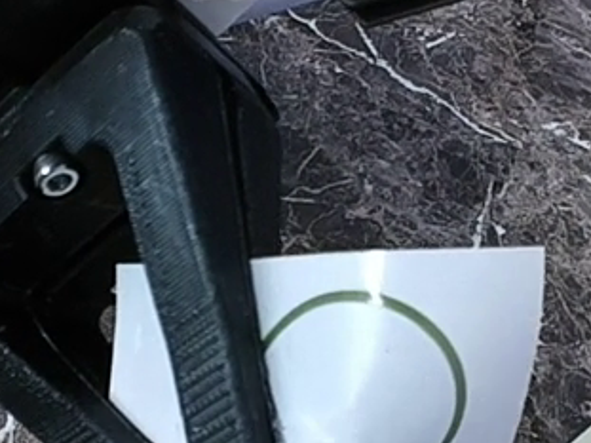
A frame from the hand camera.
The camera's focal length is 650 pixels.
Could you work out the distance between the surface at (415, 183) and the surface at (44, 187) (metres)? The distance is about 0.400 m.
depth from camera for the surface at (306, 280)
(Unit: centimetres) That's 8.8 cm.
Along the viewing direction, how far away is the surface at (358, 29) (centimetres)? It's about 61.2 cm away.
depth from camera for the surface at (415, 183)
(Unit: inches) The depth is 18.5 in.
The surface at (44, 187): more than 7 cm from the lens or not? yes
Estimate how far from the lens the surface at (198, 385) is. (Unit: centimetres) About 8.4 cm.
